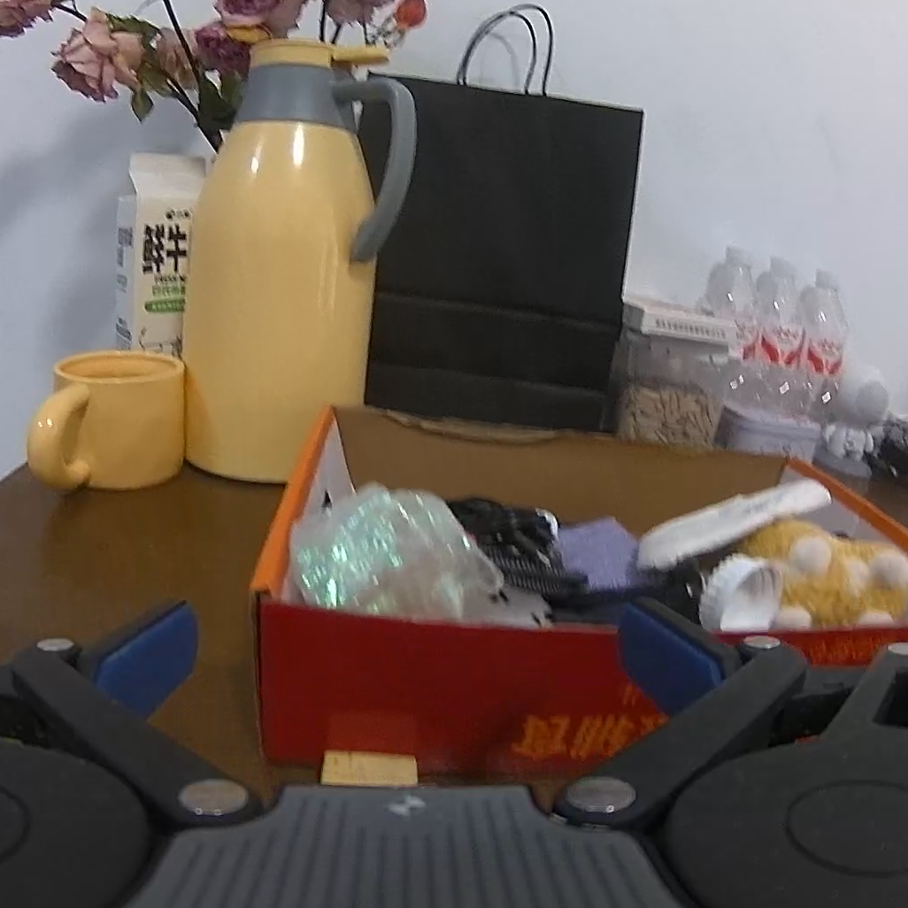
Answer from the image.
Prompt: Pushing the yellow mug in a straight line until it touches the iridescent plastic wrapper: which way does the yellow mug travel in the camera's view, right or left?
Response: right

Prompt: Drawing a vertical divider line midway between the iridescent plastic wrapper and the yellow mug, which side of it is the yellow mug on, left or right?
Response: left

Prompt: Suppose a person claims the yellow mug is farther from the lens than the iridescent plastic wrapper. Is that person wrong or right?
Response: right

